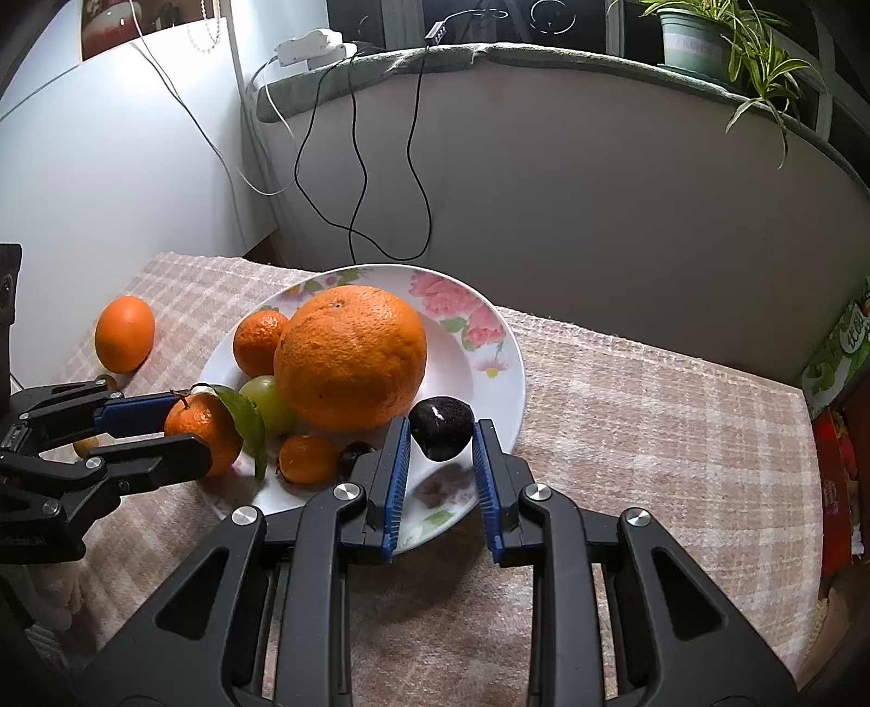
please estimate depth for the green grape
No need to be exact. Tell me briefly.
15 cm.
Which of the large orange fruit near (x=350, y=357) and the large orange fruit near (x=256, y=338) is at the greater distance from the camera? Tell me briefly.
It's the large orange fruit near (x=256, y=338).
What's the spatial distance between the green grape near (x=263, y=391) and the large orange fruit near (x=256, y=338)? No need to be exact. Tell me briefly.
Close to 3 cm.
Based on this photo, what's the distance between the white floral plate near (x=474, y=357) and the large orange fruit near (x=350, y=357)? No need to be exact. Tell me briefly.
The distance is about 7 cm.
